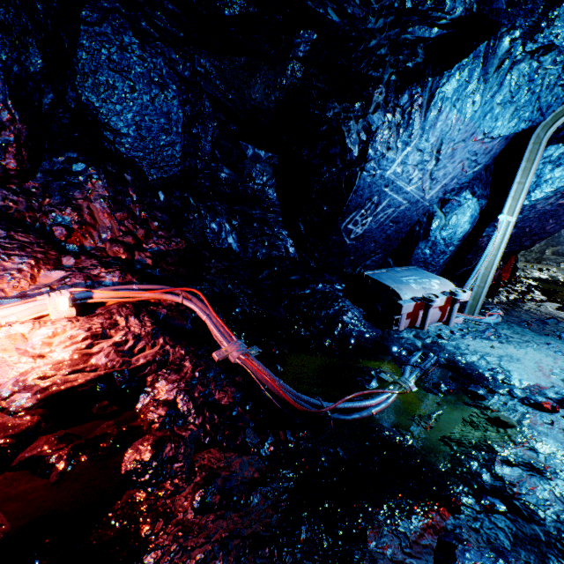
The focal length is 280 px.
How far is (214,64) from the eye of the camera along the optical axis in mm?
3557

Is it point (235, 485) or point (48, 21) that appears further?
point (48, 21)

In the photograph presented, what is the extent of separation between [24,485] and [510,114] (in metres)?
6.70

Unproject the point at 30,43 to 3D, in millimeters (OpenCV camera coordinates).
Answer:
(-2720, -2577, 3049)

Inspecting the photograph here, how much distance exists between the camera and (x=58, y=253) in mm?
3488

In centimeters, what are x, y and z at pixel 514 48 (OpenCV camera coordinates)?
(288, -290, 350)

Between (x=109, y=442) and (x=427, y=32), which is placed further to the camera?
(x=427, y=32)

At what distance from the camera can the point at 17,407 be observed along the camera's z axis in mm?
2145

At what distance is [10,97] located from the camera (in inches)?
124

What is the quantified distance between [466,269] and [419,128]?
4220 millimetres

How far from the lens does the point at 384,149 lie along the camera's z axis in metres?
4.21

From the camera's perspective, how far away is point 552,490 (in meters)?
2.03

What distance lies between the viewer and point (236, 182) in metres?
4.71

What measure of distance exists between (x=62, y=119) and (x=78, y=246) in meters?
1.65

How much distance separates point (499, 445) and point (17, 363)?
4.16m

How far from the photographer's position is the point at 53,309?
2.77 meters

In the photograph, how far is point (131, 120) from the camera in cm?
389

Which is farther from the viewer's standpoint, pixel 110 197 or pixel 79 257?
pixel 110 197

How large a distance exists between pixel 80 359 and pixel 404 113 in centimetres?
482

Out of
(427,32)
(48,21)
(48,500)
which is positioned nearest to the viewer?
(48,500)

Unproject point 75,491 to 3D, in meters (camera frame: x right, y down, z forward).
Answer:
(-1.27, 1.29, 1.74)

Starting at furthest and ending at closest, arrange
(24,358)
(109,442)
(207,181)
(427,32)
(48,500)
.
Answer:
(207,181) → (427,32) → (24,358) → (109,442) → (48,500)

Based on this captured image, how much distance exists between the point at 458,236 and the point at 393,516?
17.1ft
